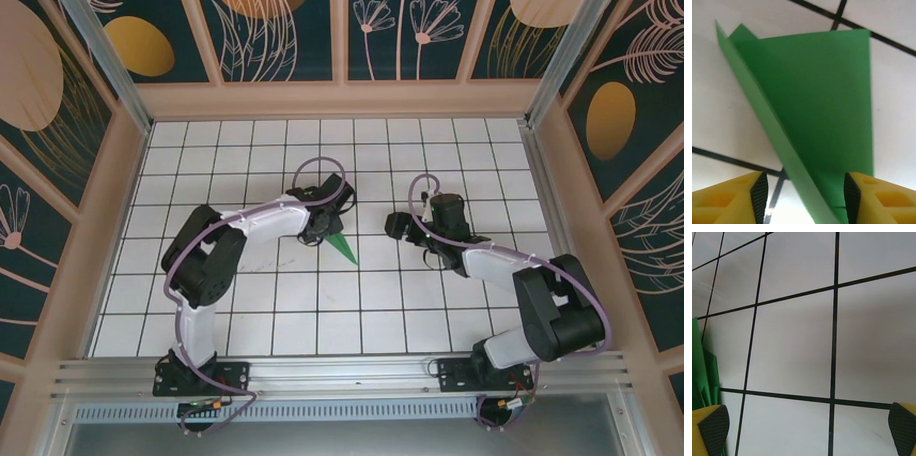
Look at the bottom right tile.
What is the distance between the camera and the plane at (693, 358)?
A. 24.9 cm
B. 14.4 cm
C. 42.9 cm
A
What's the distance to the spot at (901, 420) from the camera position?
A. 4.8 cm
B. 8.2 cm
B
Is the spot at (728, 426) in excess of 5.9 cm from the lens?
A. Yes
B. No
A
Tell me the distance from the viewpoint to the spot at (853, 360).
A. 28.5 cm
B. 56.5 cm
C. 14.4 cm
C
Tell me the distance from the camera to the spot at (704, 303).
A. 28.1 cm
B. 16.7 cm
A
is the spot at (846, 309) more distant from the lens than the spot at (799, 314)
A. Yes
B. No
B
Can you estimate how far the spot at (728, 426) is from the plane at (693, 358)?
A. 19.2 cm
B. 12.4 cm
A
